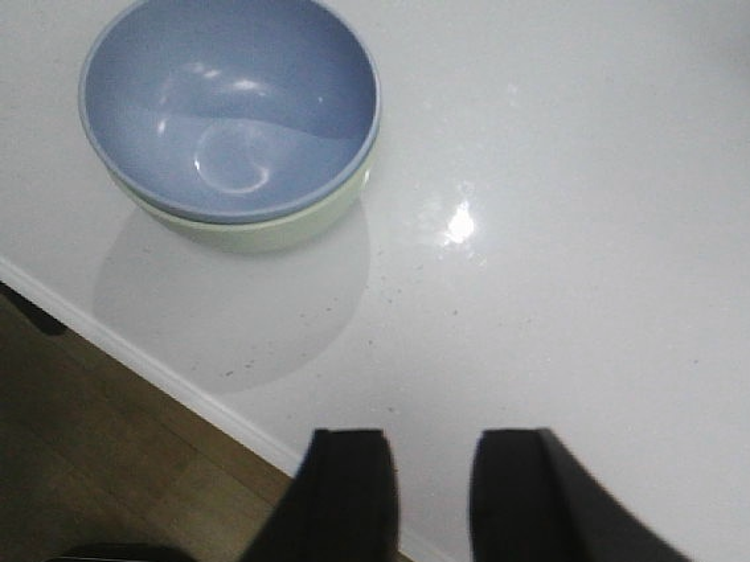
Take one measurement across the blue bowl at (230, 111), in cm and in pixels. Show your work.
Physical size: about 13.4 cm
Opposite edges: (81, 111), (378, 111)
Size in pixels = 378 - 81 = 297 px
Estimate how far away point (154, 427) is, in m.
1.14
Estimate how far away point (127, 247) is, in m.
0.35
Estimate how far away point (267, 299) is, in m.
0.34
